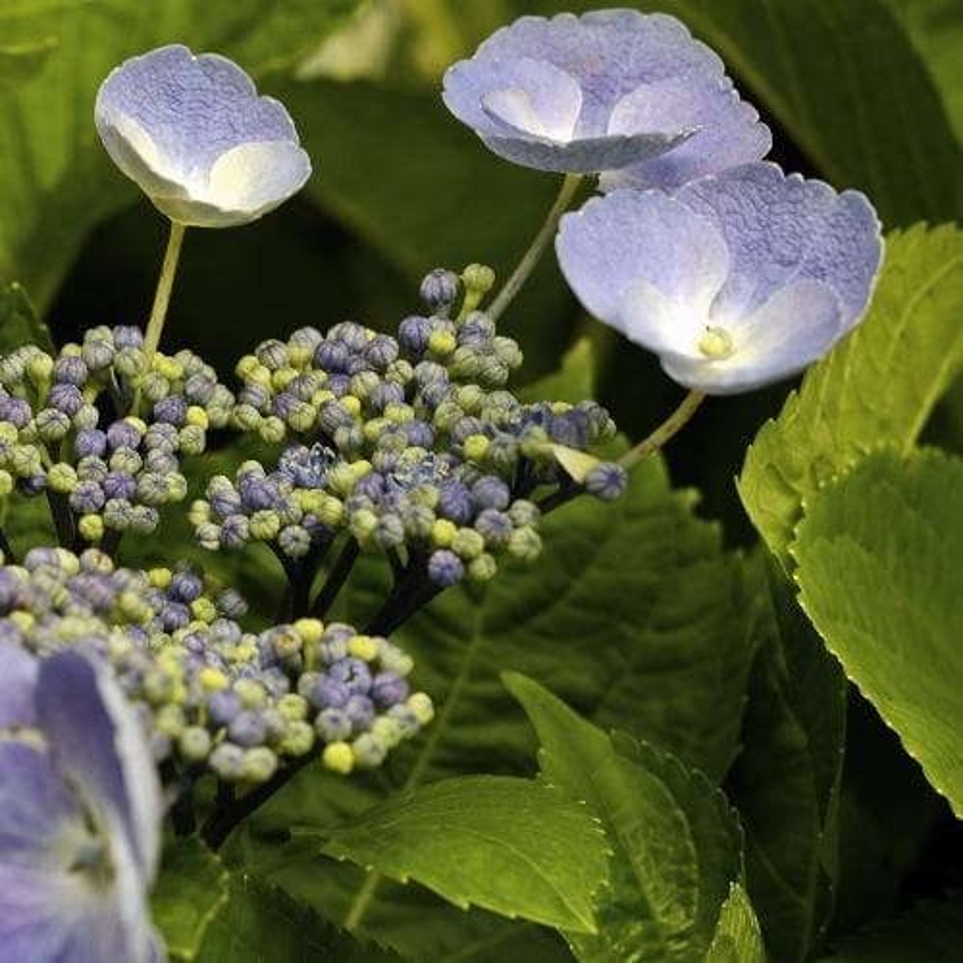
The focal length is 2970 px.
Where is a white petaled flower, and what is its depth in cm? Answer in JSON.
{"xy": [727, 274], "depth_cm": 28.7}
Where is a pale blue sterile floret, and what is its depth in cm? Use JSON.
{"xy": [605, 99], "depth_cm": 30.6}
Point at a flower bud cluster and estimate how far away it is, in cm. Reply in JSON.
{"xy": [401, 443], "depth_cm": 27.6}
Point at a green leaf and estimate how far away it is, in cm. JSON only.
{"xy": [592, 636], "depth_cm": 34.7}
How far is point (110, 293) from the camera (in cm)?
44.2
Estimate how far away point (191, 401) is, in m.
0.290
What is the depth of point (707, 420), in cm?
41.8
